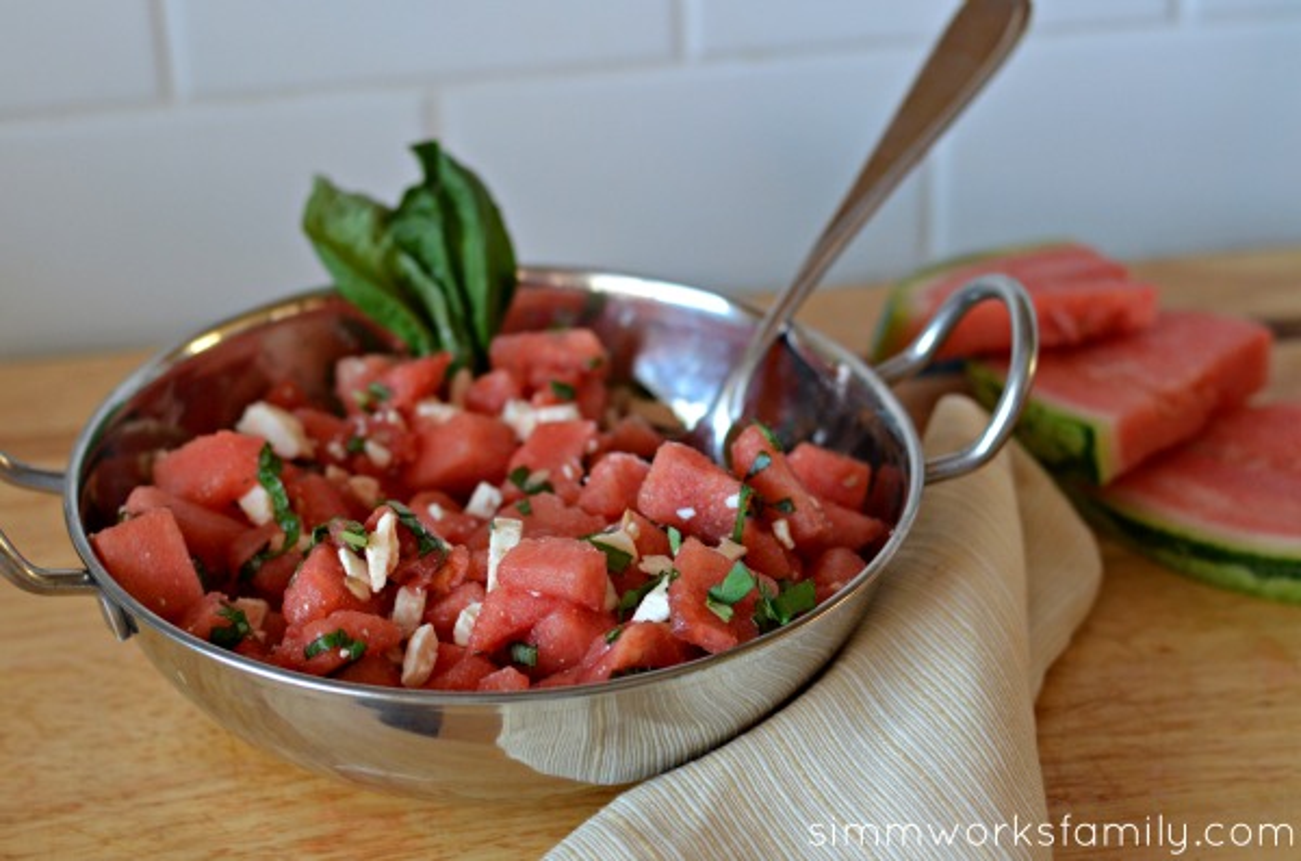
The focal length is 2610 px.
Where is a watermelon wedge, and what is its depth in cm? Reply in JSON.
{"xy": [1132, 391], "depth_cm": 76.5}
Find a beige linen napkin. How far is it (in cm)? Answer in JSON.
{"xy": [900, 699], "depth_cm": 62.6}
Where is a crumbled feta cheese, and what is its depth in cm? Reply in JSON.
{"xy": [536, 415], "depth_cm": 71.7}
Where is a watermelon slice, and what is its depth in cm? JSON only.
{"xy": [1052, 291], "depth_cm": 79.4}
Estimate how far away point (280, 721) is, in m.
0.596
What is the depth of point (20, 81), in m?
0.821
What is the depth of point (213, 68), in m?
0.833
